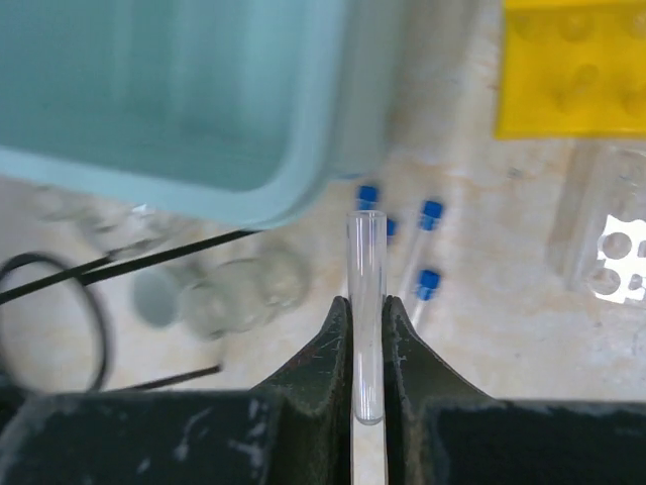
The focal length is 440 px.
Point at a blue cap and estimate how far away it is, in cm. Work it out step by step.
Pixel: (430, 278)
Opposite edges: (422, 300), (432, 269)
Size in the image = sqrt((432 - 422)^2 + (300 - 269)^2) = 33 px
Actual size: about 2.0 cm
Distance from the camera = focal length * actual size / size in the image = 440 * 2.0 / 33 = 26.7 cm
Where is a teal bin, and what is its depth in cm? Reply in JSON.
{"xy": [190, 106], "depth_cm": 31.2}
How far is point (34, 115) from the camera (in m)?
0.231
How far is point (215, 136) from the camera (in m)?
0.309
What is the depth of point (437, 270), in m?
0.278
